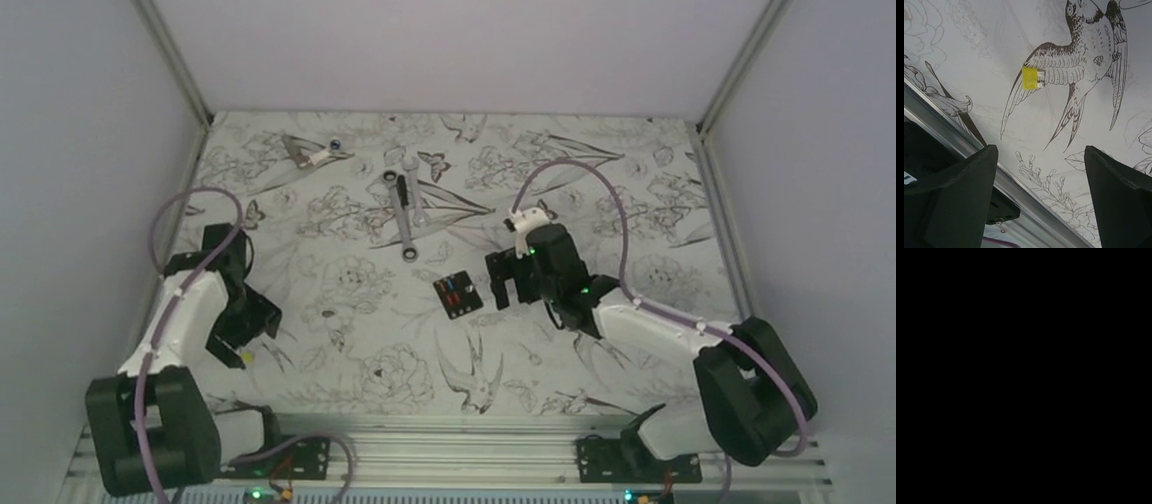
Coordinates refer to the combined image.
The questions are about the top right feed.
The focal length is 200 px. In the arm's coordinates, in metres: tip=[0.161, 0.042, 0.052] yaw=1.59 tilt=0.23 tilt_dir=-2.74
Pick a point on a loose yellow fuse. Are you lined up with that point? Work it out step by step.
Loose yellow fuse: at (1032, 78)
Spot straight below the gripper: (1041, 110)
Error right in the picture ≈ -0.006 m
Error up in the picture ≈ 0.033 m
Picture right, in the arm's axes = (cos(yaw), sin(yaw)) = (cos(1.59), sin(1.59)) = (-0.019, 1.000)
Picture up, in the arm's axes = (-sin(yaw), cos(yaw)) = (-1.000, -0.019)
Move = error right × picture right + error up × picture up = -0.006 × (-0.019, 1.000) + 0.033 × (-1.000, -0.019) = (-0.033, -0.007) m
New position = tip + move = (0.161, 0.042) + (-0.033, -0.007) = (0.128, 0.035) m
Length of the move = √((-0.033)² + (-0.007)²) = 0.034 m
Lined up (within 0.02 m)? 0.034 ≥ 0.02, so no
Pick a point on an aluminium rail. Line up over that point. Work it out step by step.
Aluminium rail: at (924, 110)
Spot straight below the gripper: (1041, 110)
Error right in the picture ≈ -0.121 m
Error up in the picture ≈ -0.009 m
Picture right, in the arm's axes = (cos(yaw), sin(yaw)) = (cos(1.59), sin(1.59)) = (-0.019, 1.000)
Picture up, in the arm's axes = (-sin(yaw), cos(yaw)) = (-1.000, -0.019)
Move = error right × picture right + error up × picture up = -0.121 × (-0.019, 1.000) + (-0.009) × (-1.000, -0.019) = (0.011, -0.121) m
New position = tip + move = (0.161, 0.042) + (0.011, -0.121) = (0.172, -0.079) m
Length of the move = √(0.011² + (-0.121)²) = 0.121 m
Lined up to begin with (within 0.02 m)? 0.121 ≥ 0.02, so no
